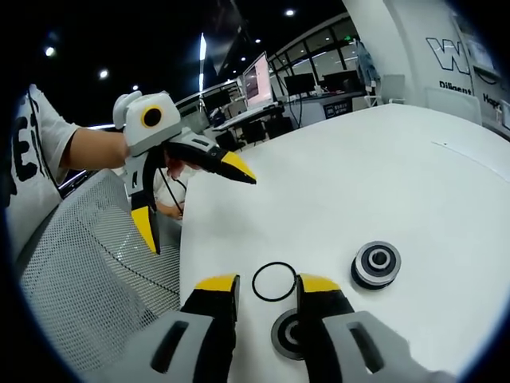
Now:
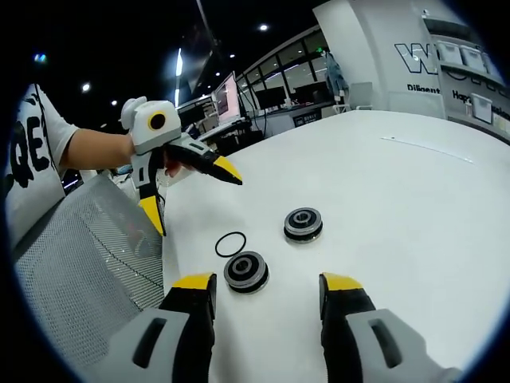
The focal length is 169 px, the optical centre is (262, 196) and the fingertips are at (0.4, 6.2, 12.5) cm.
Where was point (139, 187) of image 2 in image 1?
[131, 195]
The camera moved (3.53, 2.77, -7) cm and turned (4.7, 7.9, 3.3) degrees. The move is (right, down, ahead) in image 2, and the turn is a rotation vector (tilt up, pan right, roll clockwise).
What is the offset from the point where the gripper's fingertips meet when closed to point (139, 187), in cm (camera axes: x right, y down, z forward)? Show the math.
In image 1: (131, 195)
Lens distortion: too large to triangulate
Depth ≈ 16.4 cm
Right of the camera ≈ -14.9 cm
Down from the camera ≈ -1.0 cm
Offset = (right, down, depth) - fingertips = (-14.9, -1.0, 16.4) - (0.4, 6.2, 12.5) = (-15.3, -7.2, 3.9) cm
Between the fingers? no
